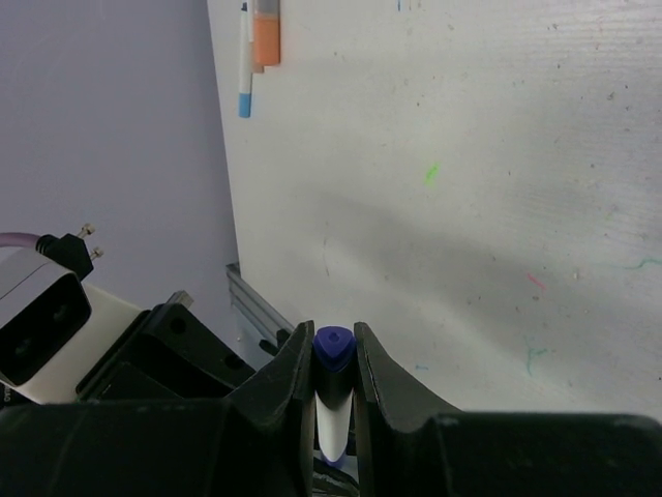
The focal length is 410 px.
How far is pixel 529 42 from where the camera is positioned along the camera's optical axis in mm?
203

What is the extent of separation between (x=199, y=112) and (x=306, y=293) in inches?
12.57

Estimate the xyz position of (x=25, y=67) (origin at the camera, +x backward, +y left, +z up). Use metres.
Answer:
(-0.463, 0.361, 0.215)

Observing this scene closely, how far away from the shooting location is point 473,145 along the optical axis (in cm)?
24.6

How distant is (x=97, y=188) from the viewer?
0.55 metres

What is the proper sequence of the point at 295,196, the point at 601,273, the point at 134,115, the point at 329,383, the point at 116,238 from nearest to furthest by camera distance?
the point at 329,383
the point at 601,273
the point at 295,196
the point at 134,115
the point at 116,238

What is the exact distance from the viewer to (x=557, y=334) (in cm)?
23.1

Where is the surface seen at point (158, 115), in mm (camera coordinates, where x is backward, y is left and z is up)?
(-560, 250, 193)

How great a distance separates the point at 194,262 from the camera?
0.67m

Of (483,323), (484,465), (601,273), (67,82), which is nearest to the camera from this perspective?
(484,465)

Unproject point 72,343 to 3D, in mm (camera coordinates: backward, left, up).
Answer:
(-183, 121, -40)

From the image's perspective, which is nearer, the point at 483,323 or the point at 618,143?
the point at 618,143

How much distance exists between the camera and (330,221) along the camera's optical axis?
0.40 meters

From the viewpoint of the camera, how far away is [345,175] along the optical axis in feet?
1.19

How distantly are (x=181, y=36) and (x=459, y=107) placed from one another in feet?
1.51

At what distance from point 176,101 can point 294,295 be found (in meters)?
0.32

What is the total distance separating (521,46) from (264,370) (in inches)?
8.11

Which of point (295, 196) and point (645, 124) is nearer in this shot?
point (645, 124)

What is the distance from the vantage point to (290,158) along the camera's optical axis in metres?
0.44

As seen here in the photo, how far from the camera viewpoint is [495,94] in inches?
8.87

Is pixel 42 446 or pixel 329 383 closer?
pixel 42 446

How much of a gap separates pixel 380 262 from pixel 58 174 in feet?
1.45

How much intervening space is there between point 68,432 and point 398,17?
29.9 cm
